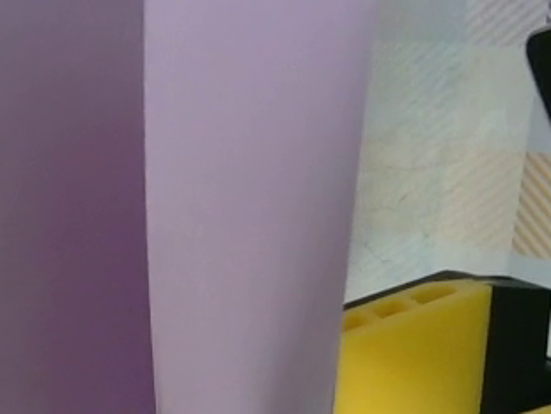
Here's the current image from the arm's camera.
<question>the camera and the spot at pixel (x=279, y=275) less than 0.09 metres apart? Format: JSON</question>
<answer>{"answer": false}</answer>
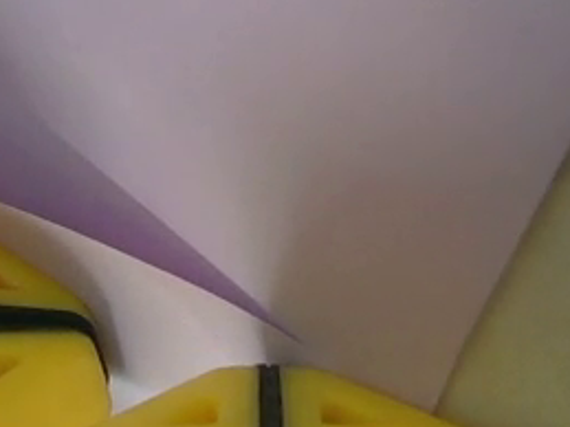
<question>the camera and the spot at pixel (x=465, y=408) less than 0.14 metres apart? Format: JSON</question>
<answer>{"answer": true}</answer>
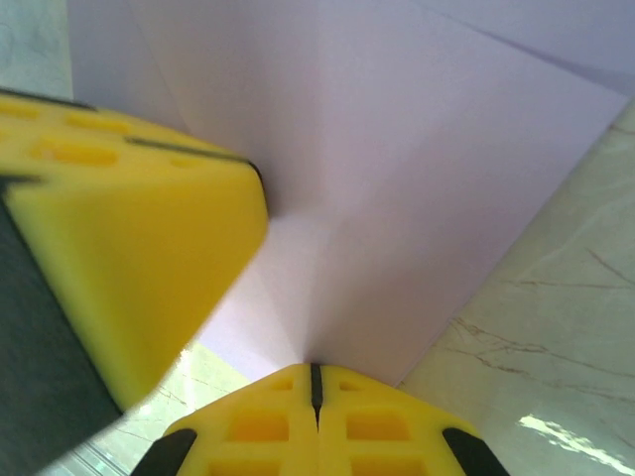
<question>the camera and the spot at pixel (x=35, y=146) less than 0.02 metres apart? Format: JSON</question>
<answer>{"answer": false}</answer>
